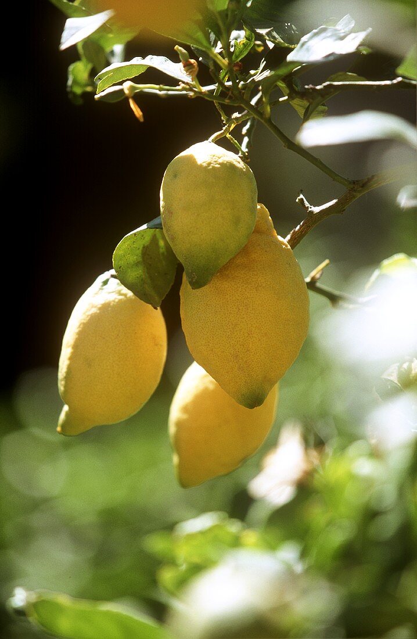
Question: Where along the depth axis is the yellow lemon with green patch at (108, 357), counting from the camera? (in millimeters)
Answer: ~571 mm

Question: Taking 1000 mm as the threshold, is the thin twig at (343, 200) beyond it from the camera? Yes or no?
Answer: no

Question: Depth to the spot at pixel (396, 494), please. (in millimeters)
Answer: ~663 mm

